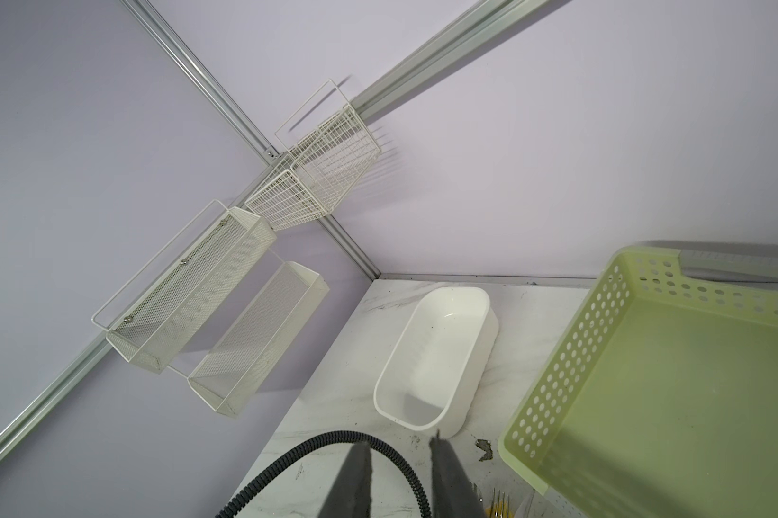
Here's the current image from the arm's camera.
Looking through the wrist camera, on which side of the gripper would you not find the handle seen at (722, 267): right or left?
left
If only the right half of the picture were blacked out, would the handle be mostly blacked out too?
yes
